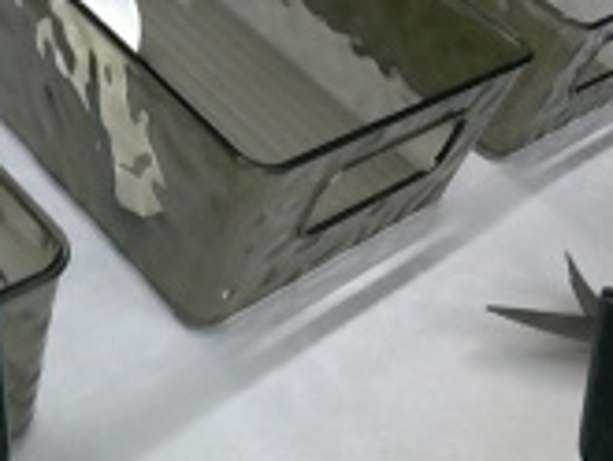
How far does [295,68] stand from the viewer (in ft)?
1.30

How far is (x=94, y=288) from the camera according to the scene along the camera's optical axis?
0.27 m

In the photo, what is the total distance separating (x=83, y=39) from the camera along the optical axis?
9.83 inches

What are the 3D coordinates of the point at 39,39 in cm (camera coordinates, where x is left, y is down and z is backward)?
(9.0, -6.4, -26.8)

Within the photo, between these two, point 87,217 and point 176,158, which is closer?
point 176,158

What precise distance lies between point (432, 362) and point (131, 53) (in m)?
0.15

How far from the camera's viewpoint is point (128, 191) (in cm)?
26.5

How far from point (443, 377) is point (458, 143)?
9.1cm

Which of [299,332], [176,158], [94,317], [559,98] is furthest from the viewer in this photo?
[559,98]

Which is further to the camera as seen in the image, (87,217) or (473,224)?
(473,224)

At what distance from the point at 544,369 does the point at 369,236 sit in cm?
8.4

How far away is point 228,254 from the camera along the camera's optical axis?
24.5 centimetres

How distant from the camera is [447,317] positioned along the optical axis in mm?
316

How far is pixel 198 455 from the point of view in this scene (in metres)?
0.24

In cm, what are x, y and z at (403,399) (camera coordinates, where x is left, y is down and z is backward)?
(-3.3, 5.9, -28.0)

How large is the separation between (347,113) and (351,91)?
0.01m

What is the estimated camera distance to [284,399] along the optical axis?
0.26 metres

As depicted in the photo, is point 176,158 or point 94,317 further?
point 94,317

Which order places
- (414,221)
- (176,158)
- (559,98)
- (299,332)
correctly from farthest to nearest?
(559,98) → (414,221) → (299,332) → (176,158)

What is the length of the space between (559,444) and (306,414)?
94 mm

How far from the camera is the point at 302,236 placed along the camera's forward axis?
0.27 meters

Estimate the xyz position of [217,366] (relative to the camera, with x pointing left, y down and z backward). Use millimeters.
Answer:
(30, 45, -265)

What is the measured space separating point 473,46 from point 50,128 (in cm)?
16.9
